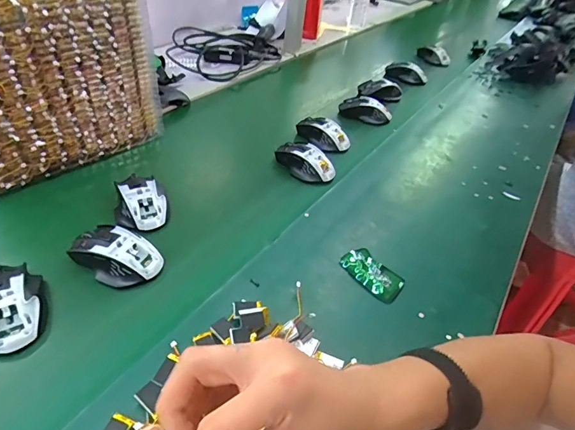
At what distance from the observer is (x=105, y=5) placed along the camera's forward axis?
1.938 ft

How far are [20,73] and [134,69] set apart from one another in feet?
0.57

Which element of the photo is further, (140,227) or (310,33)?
(310,33)

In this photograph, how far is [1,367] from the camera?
1.346ft

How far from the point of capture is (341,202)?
0.64m

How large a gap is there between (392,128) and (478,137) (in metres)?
0.19

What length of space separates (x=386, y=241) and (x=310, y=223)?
0.373ft

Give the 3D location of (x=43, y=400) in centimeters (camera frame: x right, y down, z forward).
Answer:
(-23.1, 17.6, 38.8)

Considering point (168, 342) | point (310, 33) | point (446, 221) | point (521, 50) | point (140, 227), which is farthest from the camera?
point (310, 33)

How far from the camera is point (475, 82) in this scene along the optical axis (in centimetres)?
120.8

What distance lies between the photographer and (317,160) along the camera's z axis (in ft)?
2.33

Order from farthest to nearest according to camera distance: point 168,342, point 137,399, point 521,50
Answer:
point 521,50, point 168,342, point 137,399

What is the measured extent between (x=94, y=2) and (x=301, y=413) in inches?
24.30

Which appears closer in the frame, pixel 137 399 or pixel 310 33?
pixel 137 399

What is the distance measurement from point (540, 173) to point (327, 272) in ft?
1.82

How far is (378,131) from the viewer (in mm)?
900

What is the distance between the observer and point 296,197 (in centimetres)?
68.6

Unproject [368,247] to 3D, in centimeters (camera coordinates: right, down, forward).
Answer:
(11.7, 4.7, 58.3)

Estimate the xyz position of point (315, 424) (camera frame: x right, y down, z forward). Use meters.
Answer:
(0.014, 0.109, 0.211)

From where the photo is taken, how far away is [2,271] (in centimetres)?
46.0

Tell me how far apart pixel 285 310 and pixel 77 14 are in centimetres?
49.9

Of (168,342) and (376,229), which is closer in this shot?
(168,342)

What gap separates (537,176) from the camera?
2.643 ft
